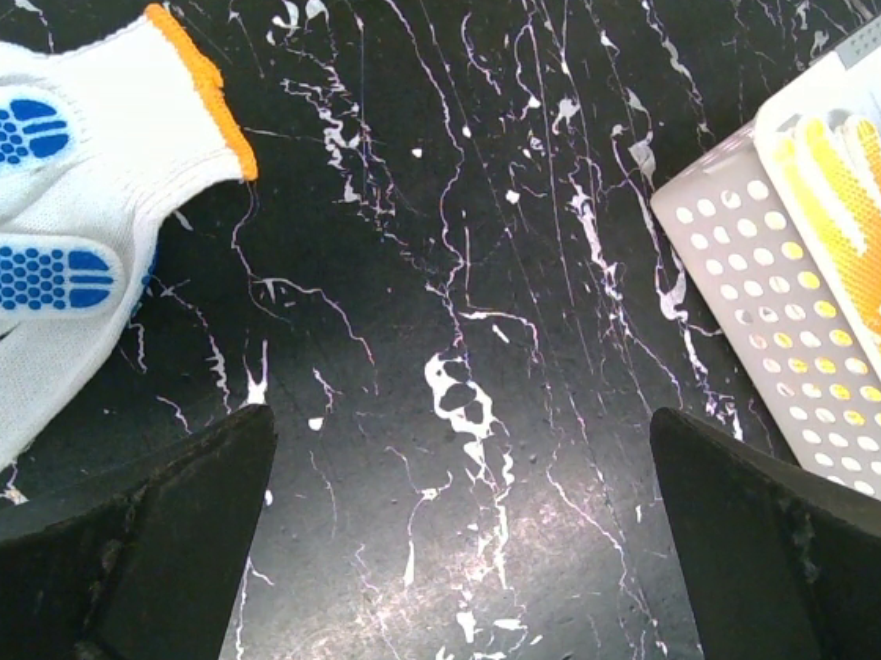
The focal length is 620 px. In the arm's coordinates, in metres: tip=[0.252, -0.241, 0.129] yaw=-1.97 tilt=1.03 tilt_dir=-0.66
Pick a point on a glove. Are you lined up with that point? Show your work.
Glove: at (96, 137)
Where the gripper would land, going straight down: (355, 414)
Offset right in the picture ≈ -0.099 m
Offset up in the picture ≈ 0.099 m
Picture right, in the arm's axes = (cos(yaw), sin(yaw)) = (cos(-1.97), sin(-1.97)) = (-0.389, -0.921)
Picture up, in the arm's axes = (-sin(yaw), cos(yaw)) = (0.921, -0.389)
Move = offset right × picture right + offset up × picture up = -0.099 × (-0.389, -0.921) + 0.099 × (0.921, -0.389) = (0.130, 0.053) m
Target = tip + move = (0.252, -0.241) + (0.130, 0.053) = (0.382, -0.188) m
Length of the move = √(0.130² + 0.053²) = 0.140 m
Lined up (within 0.02 m)? 0.140 ≥ 0.02, so no
